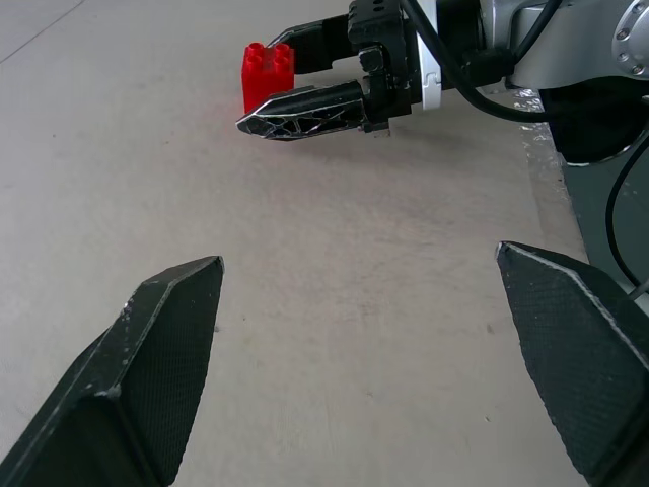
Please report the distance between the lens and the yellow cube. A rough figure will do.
Not in frame.

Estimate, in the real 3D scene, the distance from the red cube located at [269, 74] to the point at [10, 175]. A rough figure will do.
6 inches.

